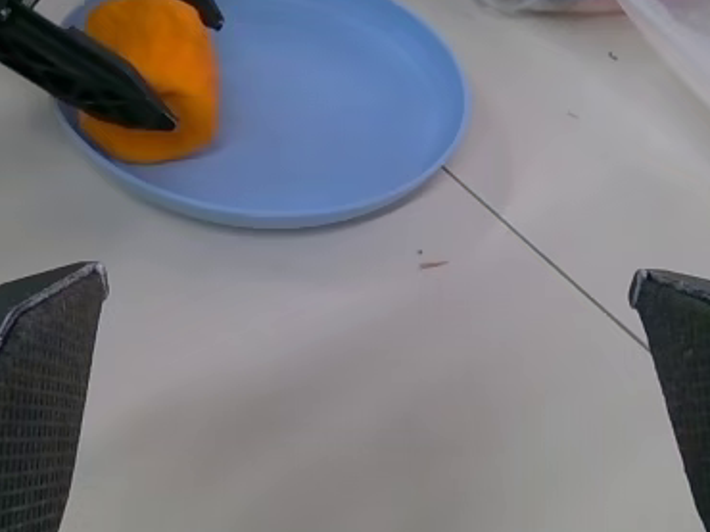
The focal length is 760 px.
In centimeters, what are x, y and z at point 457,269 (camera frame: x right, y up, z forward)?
(4.2, -0.1, 32.6)

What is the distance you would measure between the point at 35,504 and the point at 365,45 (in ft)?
1.189

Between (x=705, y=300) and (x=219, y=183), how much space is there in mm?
252

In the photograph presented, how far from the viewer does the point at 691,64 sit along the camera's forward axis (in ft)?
1.382

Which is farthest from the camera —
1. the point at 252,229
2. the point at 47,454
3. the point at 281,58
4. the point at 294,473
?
the point at 281,58

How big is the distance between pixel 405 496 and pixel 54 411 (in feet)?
0.615

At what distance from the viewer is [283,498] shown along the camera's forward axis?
0.240 m

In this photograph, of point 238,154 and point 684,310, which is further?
point 238,154

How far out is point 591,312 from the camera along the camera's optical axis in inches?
12.84

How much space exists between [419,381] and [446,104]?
0.513ft

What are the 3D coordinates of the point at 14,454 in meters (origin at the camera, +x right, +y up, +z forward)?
(-0.032, -0.018, 0.069)

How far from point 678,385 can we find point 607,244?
0.879ft

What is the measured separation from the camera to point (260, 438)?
9.95 inches

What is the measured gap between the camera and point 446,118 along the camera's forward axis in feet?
1.222

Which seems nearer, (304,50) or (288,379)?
(288,379)

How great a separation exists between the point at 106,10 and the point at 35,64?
0.178ft

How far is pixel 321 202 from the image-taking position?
0.322m

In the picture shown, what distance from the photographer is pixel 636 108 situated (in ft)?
1.406

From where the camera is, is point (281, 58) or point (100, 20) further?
point (281, 58)

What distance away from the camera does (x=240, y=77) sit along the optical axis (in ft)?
1.234

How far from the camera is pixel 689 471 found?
0.096 metres

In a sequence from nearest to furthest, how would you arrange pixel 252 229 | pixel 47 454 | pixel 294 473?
pixel 47 454 < pixel 294 473 < pixel 252 229

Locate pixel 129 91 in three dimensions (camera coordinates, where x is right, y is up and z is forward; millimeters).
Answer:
(-89, 69, 287)
